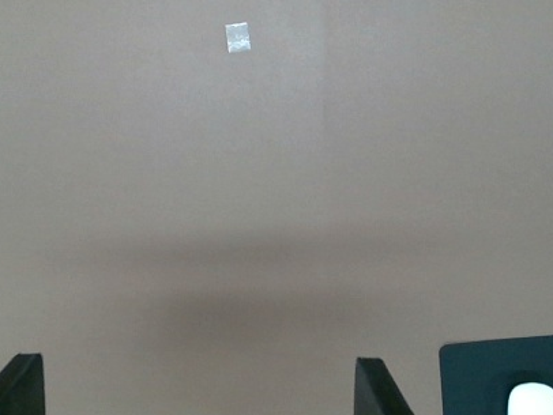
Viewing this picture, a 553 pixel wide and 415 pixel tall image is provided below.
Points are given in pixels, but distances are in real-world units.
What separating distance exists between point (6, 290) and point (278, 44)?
1.376 feet

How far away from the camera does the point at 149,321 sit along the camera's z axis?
1.988ft

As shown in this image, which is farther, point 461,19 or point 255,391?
point 255,391

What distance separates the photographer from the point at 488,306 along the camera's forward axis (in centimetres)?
61.3

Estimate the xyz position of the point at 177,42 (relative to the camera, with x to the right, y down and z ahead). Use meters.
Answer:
(-0.108, -0.180, 0.558)

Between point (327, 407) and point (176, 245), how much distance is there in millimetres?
254

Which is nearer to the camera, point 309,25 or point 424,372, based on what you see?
point 309,25

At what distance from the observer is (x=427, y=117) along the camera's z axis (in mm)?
578

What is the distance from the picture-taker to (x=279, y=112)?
0.573 metres

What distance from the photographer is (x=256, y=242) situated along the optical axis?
59.5 centimetres

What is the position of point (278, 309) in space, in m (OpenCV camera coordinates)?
(0.001, 0.114, 0.607)

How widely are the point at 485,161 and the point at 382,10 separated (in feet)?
0.649

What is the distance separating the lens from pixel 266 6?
0.554 meters

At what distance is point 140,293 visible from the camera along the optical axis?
23.65 inches

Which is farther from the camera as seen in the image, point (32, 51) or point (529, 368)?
point (529, 368)

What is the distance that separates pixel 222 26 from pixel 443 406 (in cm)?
49.2

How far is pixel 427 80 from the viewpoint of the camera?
0.572m

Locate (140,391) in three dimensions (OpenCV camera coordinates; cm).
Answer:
(-15.8, 21.4, 61.9)

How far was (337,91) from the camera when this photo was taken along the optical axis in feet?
1.874

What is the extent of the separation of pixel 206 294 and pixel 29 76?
1.034ft

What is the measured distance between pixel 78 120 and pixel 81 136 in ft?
0.060
